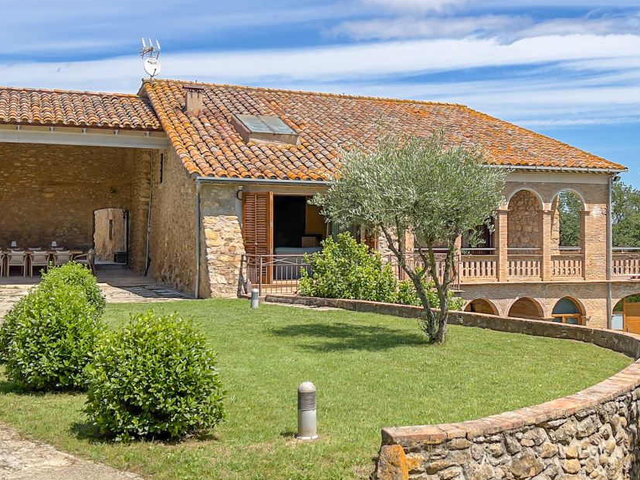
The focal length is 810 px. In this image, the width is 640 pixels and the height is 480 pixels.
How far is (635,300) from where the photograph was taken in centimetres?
2397

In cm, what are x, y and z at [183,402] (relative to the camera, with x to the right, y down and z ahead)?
(-109, 130, 656)

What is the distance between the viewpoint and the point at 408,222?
38.4 ft

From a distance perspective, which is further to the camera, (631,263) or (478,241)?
(631,263)

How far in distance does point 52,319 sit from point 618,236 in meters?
44.1

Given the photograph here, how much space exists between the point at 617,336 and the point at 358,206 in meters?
4.25

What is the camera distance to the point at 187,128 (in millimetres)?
20233

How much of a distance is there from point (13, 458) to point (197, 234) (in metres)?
11.9

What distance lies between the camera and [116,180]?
25.8 meters

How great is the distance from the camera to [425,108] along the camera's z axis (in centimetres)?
2637

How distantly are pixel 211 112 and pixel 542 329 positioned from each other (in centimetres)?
1238

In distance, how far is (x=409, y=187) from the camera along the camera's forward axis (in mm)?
11403

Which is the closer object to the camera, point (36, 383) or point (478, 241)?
point (36, 383)

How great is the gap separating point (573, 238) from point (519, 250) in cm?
2173

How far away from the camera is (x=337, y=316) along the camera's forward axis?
14.7 metres

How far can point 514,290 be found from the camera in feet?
71.9

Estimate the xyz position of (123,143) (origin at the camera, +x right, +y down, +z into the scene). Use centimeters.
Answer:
(-485, -239, 2043)

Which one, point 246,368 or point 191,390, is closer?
point 191,390

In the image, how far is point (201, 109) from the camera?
71.6 ft

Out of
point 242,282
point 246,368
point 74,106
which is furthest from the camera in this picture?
point 74,106

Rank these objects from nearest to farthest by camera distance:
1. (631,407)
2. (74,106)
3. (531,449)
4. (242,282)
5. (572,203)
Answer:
(531,449) < (631,407) < (242,282) < (74,106) < (572,203)

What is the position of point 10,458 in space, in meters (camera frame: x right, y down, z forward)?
(-2.33, 1.66, 6.26)

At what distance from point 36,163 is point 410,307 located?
14467 millimetres
